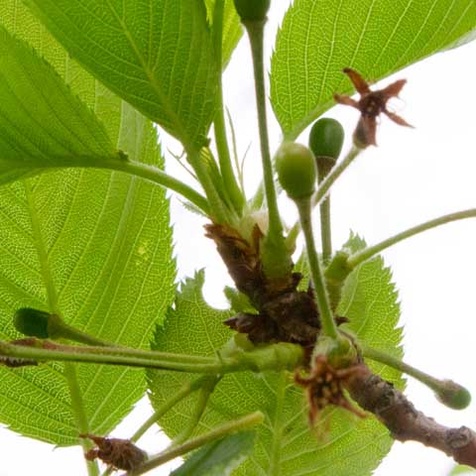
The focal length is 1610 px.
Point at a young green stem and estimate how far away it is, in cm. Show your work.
Location: (262, 124)
Opposite edges: (254, 23), (276, 237)
Span in the image = √((276 − 254)² + (237 − 23)²) = 215 px
True span ≈ 3.5 cm
Distance from the camera = focal length × true span ÷ span in the image = 1610 × 3.5 ÷ 215 = 26.2 cm
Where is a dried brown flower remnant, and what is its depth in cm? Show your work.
Location: (370, 106)
Opposite edges: (355, 70), (374, 145)
Span in the image = √((374 − 355)² + (145 − 70)²) = 77 px
True span ≈ 1.2 cm
Distance from the camera = focal length × true span ÷ span in the image = 1610 × 1.2 ÷ 77 = 25.1 cm
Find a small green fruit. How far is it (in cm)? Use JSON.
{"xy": [296, 170], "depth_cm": 24.3}
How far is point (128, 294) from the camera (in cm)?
31.8
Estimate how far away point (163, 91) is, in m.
0.276
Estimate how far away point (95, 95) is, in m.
0.313
